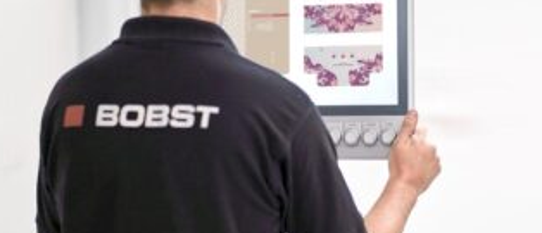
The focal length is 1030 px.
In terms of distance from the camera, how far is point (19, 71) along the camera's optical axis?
272 cm

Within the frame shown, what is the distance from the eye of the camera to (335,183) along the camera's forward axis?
1159 millimetres

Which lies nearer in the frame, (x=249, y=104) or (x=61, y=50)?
(x=249, y=104)

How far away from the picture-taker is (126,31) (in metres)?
1.18

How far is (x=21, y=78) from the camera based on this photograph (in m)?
2.72

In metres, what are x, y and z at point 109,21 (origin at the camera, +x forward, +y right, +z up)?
(2.70, -0.41, 0.24)

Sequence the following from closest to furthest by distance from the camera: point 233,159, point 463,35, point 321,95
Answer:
point 233,159
point 321,95
point 463,35

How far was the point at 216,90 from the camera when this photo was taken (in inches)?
43.8

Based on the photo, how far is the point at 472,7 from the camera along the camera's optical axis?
266cm

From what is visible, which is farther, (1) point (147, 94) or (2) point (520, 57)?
(2) point (520, 57)

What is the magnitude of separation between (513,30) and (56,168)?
173 cm

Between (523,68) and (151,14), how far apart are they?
1.70 metres

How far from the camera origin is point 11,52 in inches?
107

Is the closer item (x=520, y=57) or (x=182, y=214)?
(x=182, y=214)

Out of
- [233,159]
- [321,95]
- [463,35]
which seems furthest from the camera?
[463,35]

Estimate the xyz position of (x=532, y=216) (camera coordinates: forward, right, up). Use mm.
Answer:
(2703, 695, -267)

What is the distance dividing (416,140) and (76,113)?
557 millimetres

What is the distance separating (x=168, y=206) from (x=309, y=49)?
65cm

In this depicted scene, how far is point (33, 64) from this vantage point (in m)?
2.72

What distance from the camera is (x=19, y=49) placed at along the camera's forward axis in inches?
107

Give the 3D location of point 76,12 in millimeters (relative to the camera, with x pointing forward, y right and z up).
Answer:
(2704, -498, 267)

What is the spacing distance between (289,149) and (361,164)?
1616 millimetres

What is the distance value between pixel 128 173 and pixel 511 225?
5.86 ft
